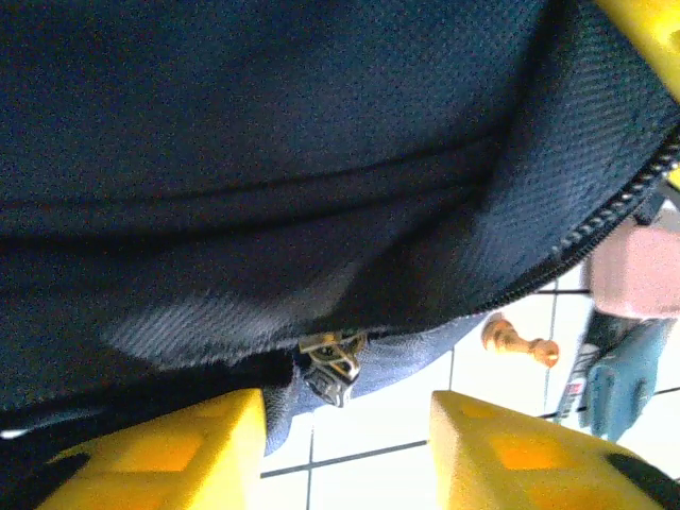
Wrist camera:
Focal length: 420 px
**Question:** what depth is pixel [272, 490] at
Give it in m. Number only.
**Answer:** 0.231

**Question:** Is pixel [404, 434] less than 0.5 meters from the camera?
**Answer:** Yes

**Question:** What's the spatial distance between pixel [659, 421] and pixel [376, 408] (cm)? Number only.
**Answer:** 33.7

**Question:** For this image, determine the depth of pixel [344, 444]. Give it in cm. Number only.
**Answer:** 24.9

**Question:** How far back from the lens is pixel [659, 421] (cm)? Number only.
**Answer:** 40.9

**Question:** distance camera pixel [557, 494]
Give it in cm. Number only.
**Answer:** 6.0

